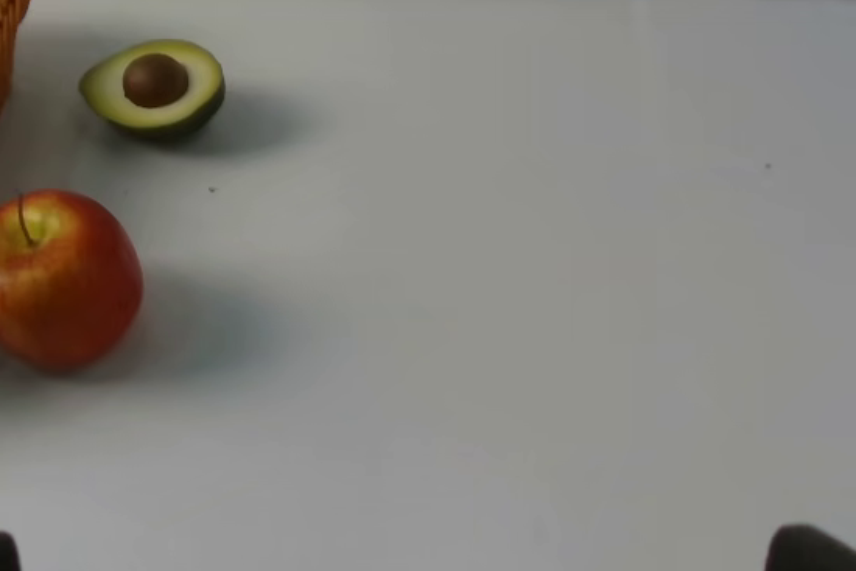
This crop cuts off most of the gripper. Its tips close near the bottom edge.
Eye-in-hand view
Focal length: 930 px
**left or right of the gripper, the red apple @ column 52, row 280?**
left

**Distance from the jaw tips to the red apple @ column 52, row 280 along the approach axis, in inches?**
about 11 inches

